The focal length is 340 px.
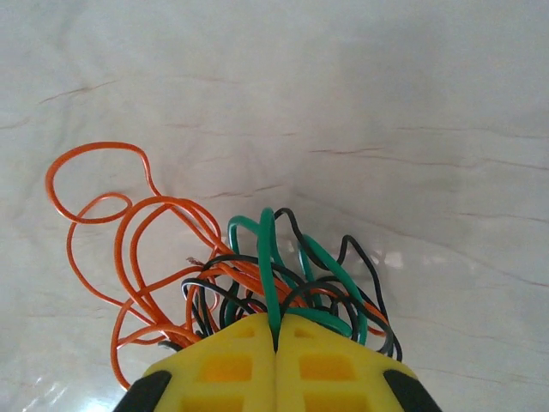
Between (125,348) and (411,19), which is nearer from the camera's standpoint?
(411,19)

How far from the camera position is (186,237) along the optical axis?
0.453 feet

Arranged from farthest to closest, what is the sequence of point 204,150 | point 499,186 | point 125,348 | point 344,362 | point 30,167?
point 125,348 → point 30,167 → point 204,150 → point 499,186 → point 344,362

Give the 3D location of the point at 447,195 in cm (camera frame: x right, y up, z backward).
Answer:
(5.4, 0.4, -10.2)

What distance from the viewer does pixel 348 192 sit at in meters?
0.11

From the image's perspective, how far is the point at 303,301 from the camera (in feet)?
0.36

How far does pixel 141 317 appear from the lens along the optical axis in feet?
0.53

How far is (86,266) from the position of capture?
0.16 metres

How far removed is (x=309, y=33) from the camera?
0.10 metres

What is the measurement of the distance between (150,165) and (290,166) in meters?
0.06

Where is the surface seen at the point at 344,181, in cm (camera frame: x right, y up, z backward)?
(2.4, 0.8, -11.0)

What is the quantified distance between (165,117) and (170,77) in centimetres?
1.4

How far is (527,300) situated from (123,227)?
0.478 feet

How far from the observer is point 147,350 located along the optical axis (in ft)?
0.57

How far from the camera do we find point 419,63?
0.09m

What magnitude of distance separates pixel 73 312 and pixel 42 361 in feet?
0.20

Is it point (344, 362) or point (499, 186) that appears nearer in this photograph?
point (344, 362)
